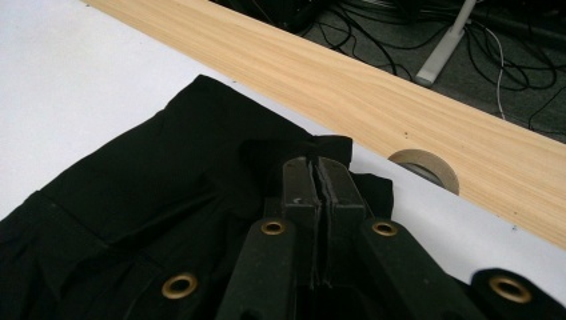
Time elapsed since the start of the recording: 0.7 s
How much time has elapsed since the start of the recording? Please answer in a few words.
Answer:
0.7 s
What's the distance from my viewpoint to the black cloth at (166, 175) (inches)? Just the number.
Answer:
6.4
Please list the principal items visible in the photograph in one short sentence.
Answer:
A black cloth, a dark gripper, a roll of tape, several cables and a white surface with a wooden edge are visible.
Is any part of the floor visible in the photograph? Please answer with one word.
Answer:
Yes
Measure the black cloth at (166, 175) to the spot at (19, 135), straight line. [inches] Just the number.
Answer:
5.1
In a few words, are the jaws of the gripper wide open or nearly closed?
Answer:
Nearly closed.
